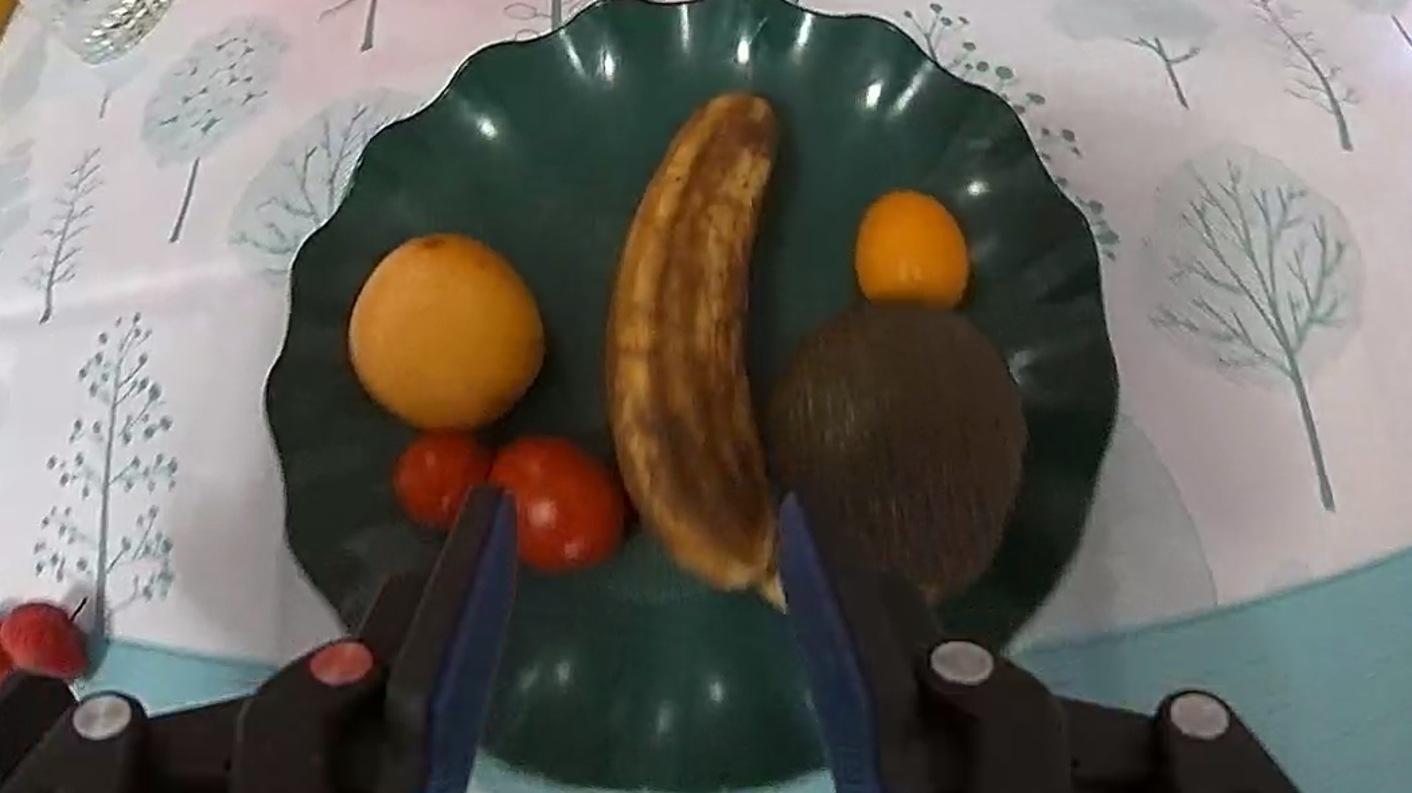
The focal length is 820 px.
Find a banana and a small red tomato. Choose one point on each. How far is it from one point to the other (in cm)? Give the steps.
Banana: pixel (678, 316), depth ≈ 19.9 cm
Small red tomato: pixel (573, 510), depth ≈ 19.7 cm
Offset in the image plane ≈ 5.4 cm
Depth offset = 19.9 - 19.7 = 0.2 cm
Straight-line distance = √(offset in the image plane² + depth offset²) = √(5.4² + 0.2²) = 5.4 cm
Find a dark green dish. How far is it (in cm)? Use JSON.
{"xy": [647, 680], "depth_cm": 19.3}
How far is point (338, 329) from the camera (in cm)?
24.3
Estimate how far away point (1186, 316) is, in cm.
21.4
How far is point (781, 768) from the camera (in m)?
0.165
